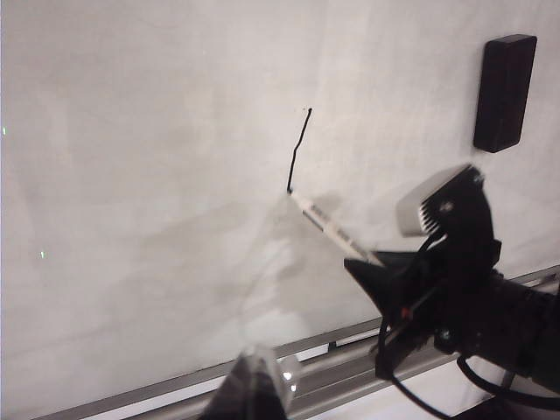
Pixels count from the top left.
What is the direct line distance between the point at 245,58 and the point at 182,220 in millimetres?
They're about 150 mm apart.
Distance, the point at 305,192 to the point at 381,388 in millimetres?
I'd say 277 mm.
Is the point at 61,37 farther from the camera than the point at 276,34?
No.
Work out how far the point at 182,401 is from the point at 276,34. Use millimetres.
Best guess: 390 mm.
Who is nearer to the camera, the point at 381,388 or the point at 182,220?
The point at 182,220 is in front.
